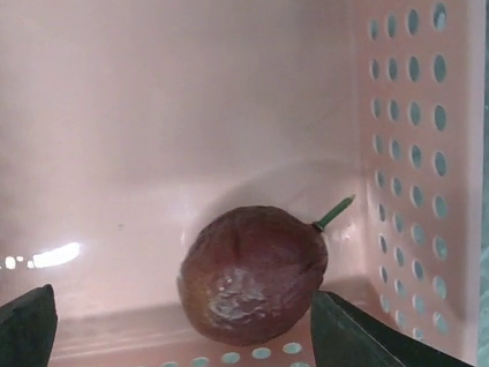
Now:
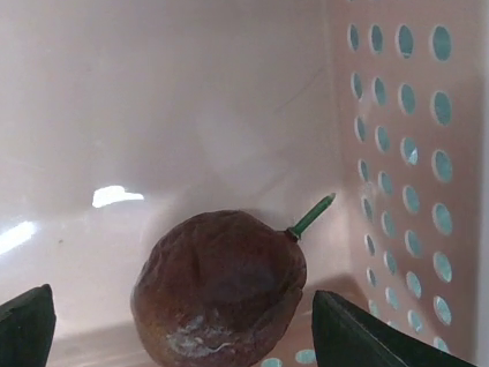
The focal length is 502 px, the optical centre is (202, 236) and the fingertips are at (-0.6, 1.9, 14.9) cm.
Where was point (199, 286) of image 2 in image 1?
[238, 258]
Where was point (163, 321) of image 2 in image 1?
[206, 286]
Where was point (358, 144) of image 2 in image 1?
[375, 158]
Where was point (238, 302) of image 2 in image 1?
[270, 273]
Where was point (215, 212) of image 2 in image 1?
[253, 206]
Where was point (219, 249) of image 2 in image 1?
[256, 232]
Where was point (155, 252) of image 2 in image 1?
[201, 234]
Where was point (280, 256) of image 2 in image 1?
[307, 242]
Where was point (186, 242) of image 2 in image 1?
[229, 227]
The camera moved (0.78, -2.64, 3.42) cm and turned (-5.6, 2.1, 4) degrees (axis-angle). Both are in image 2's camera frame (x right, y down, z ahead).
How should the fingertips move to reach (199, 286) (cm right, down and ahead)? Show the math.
In image 1: (238, 258)
Lens distortion: small
Without the rotation = (238, 258) rotated by (5.6, -2.1, -4) degrees = (219, 207)
Disparity in y = 207 − 286 = -79 px
Pixels from centre = 207 − 236 = -29 px
Depth = (focal length × move down − pixels from centre × move ahead) / disparity = (502 × (-2.64) − (-29) × 3.42) / (-79) = (-1325.28 − (-99.18)) / (-79) = -1226.1 / (-79) = 15.5 cm
Right of the camera = (x − centre x) × depth / focal length = (199 − 202) × 15.5 / 502 = -0.1 cm
Down from the camera = (y − centre y) × depth / focal length = (286 − 236) × 15.5 / 502 = 1.5 cm
From the fingertips = (right, down, depth) − fingertips = (-0.1, 1.5, 15.5) − (-0.6, 1.9, 14.9) = (0.5, -0.4, 0.6) cm
Would closing now pinch that exact spot? maybe
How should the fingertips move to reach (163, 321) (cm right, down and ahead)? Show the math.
In image 1: (206, 286)
Lens distortion: small
Without the rotation = (206, 286) rotated by (5.6, -2.1, -4) degrees = (189, 237)
Disparity in y = 237 − 321 = -84 px
Pixels from centre = 237 − 236 = 1 px
Depth = (focal length × move down − pixels from centre × move ahead) / disparity = (502 × (-2.64) − 1 × 3.42) / (-84) = (-1325.28 − 3.42) / (-84) = -1328.7 / (-84) = 15.8 cm
Right of the camera = (x − centre x) × depth / focal length = (163 − 202) × 15.8 / 502 = -1.2 cm
Down from the camera = (y − centre y) × depth / focal length = (321 − 236) × 15.8 / 502 = 2.7 cm
From the fingertips = (right, down, depth) − fingertips = (-1.2, 2.7, 15.8) − (-0.6, 1.9, 14.9) = (-0.6, 0.8, 0.9) cm
Would closing now pinch that exact spot? maybe
